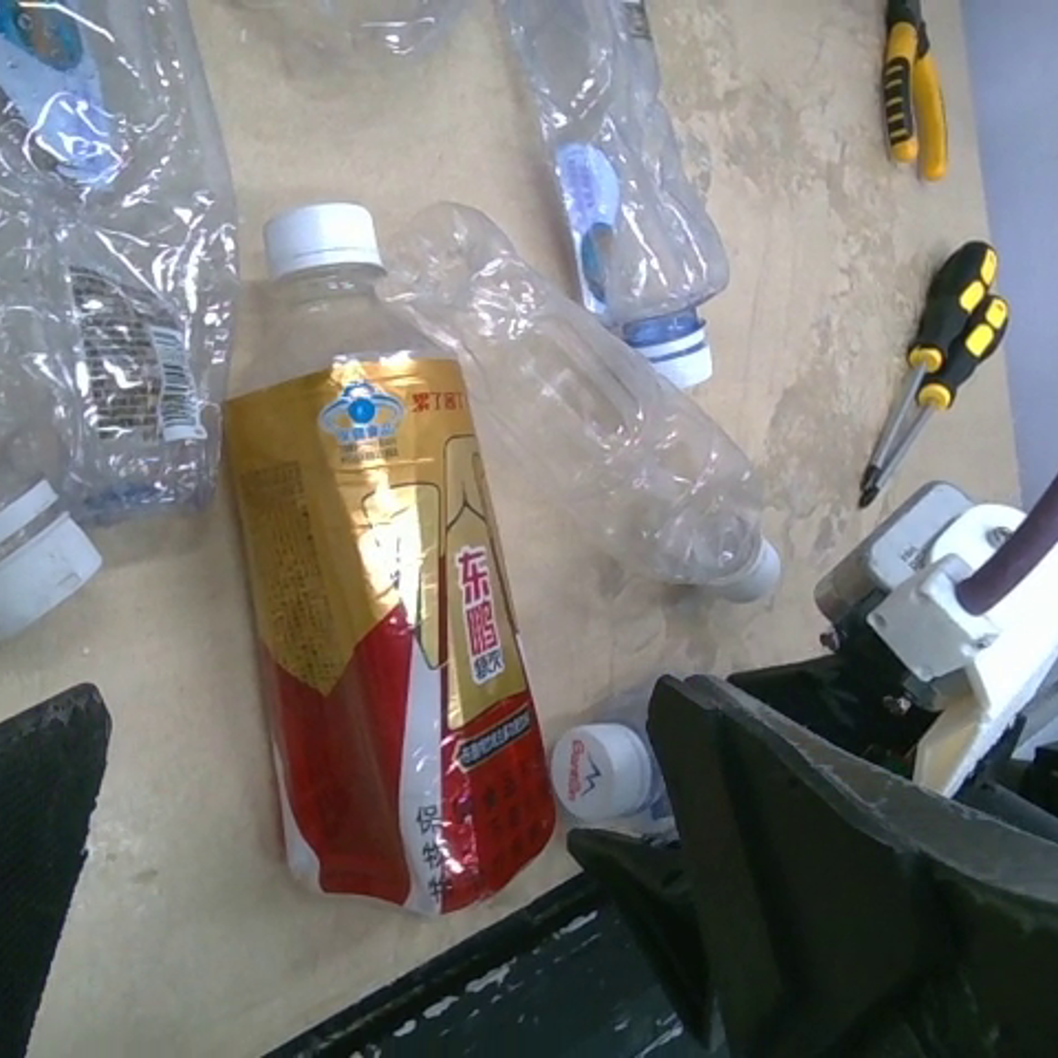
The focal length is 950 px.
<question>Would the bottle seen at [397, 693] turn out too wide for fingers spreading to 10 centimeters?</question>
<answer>no</answer>
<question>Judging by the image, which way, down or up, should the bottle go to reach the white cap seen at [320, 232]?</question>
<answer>up</answer>
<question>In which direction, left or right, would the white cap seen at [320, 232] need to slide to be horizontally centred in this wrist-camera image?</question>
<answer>right</answer>
